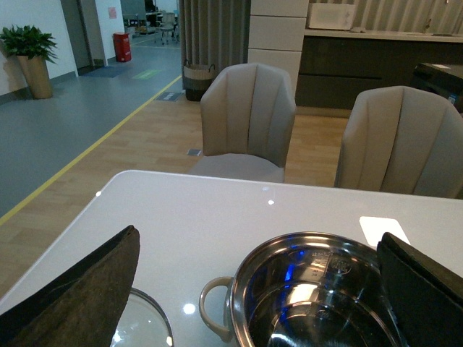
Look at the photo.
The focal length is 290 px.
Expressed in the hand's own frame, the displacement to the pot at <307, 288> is 0.103 m right, 0.278 m down and 0.203 m forward.
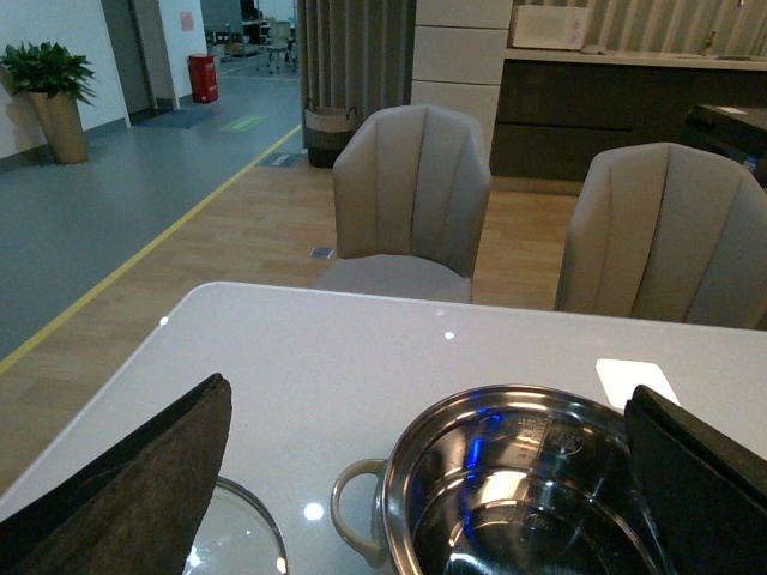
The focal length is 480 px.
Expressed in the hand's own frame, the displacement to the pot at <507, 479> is 0.101 m right, 0.279 m down and 0.202 m forward.
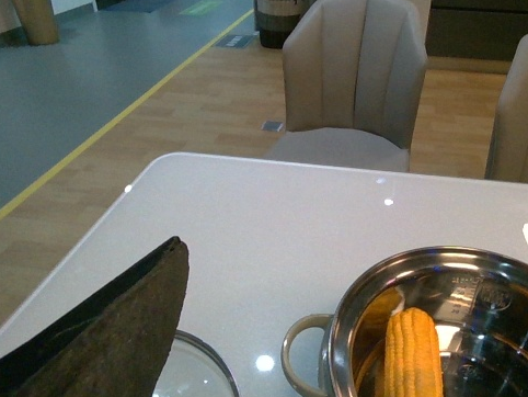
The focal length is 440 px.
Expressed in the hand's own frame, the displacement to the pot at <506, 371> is 0.159 m right, 0.299 m down and 0.176 m forward.
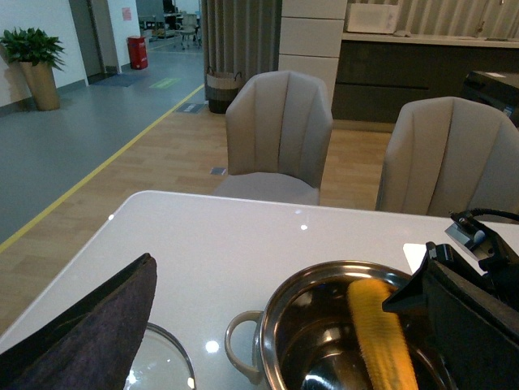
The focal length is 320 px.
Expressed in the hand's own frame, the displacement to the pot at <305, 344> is 0.049 m right, 0.284 m down and 0.178 m forward.
